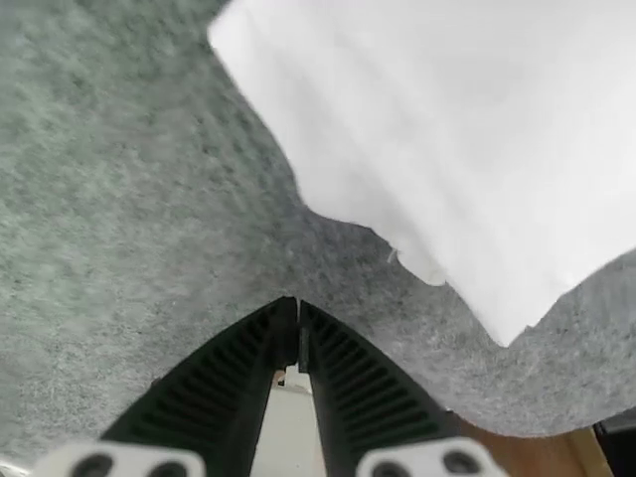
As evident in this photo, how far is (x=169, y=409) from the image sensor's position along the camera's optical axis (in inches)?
3.43

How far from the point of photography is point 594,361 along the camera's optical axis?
8.33 inches

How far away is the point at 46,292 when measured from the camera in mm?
232

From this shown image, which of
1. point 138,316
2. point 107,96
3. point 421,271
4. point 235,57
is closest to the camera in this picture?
point 235,57

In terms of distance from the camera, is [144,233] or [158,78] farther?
[144,233]

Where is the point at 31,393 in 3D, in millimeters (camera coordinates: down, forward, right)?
(95, 275, -182)

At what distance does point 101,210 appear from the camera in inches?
7.85

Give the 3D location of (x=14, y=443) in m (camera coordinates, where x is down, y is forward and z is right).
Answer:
(0.136, 0.294, -0.208)

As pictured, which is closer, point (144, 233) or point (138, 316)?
point (144, 233)

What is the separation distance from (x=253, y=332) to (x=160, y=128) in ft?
0.336

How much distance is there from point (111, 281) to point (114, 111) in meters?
0.090

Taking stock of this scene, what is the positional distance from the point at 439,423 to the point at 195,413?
4.7cm

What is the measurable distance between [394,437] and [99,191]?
0.167m

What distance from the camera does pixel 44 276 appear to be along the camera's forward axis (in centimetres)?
22.6

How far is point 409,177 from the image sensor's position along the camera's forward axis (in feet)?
0.373

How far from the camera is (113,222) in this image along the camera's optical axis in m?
0.203

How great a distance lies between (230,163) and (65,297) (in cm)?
12.4

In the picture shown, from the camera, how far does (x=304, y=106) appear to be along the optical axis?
0.367 feet

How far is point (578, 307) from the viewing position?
0.202 metres

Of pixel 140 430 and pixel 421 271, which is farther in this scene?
pixel 421 271

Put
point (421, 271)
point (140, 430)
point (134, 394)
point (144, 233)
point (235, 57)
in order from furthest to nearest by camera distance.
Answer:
point (134, 394), point (144, 233), point (421, 271), point (235, 57), point (140, 430)

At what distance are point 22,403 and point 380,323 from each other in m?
0.235

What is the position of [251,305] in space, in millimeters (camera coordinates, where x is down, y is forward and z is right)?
(33, 224, -38)
